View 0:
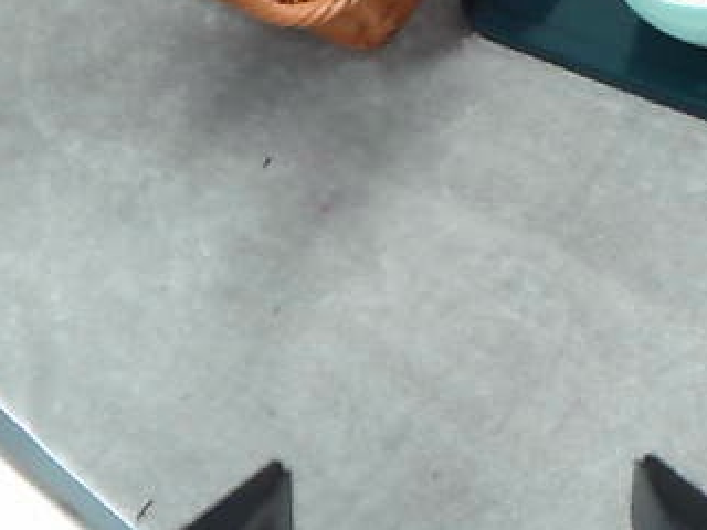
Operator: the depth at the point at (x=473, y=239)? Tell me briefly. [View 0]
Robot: Roughly 39.1 cm from the viewpoint.
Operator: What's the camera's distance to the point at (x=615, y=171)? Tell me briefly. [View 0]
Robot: Estimated at 37.9 cm.
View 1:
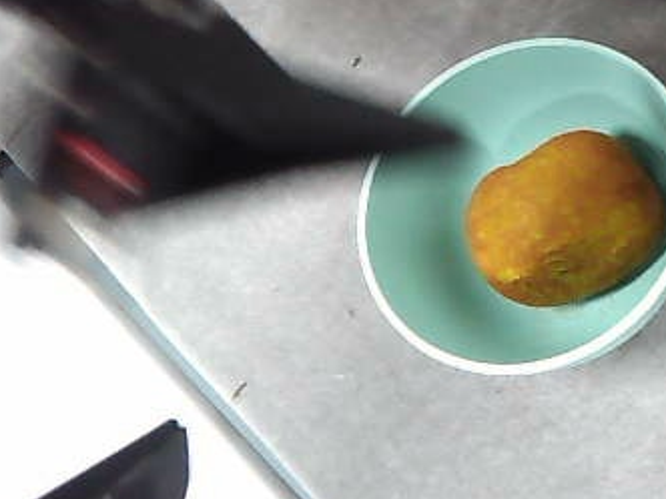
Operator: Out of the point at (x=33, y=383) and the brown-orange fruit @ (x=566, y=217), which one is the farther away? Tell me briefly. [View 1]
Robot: the point at (x=33, y=383)
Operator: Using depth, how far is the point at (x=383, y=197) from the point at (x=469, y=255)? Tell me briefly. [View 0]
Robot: Just about 5.1 cm.
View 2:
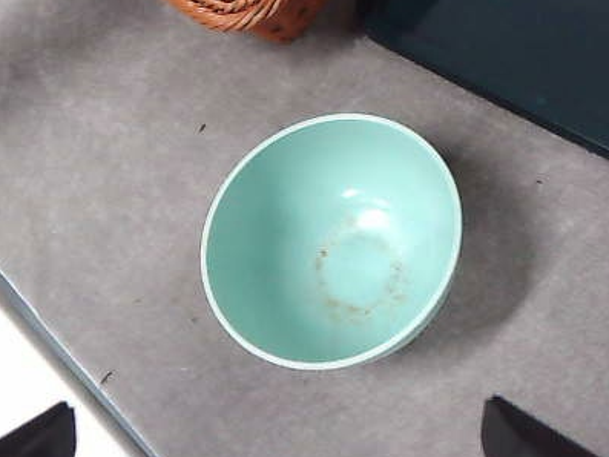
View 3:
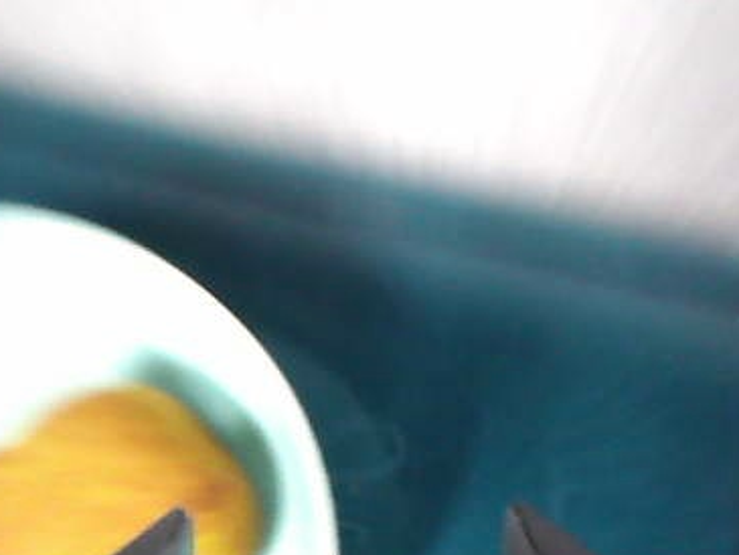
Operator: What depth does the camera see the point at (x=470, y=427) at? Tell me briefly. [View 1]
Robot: Estimated at 33.9 cm.
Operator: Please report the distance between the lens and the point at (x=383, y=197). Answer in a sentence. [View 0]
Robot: Its depth is about 41.9 cm.
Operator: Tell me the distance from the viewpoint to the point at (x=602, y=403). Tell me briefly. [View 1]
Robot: Looks like 31.6 cm.
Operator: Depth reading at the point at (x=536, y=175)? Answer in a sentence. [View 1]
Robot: That's 30.7 cm.
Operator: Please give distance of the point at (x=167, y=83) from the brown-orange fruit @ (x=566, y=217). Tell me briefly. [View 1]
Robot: Roughly 15.7 cm in a straight line.
